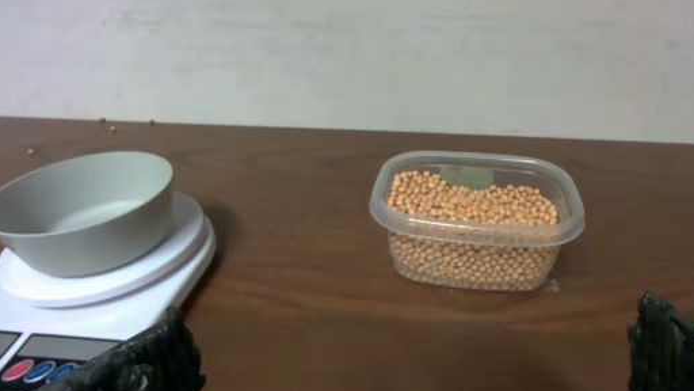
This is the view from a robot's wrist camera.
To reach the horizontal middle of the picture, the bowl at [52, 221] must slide right.
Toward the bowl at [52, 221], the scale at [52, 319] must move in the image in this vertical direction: up.
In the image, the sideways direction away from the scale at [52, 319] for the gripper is right.
